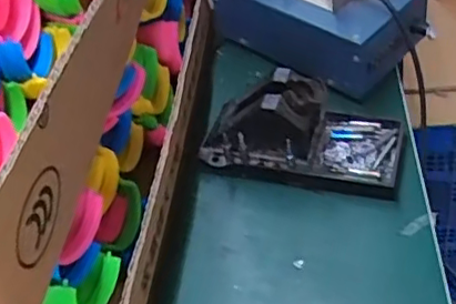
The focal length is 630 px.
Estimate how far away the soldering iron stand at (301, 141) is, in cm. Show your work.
Edge pixels: (218, 116), (403, 146)
Physical size ~ 14.9 cm
Apparent size = sqrt((403 - 218)**2 + (146 - 116)**2) = 187 px
Distance from the camera = focal length * physical size / apparent size = 630 * 14.9 / 187 = 50.2 cm
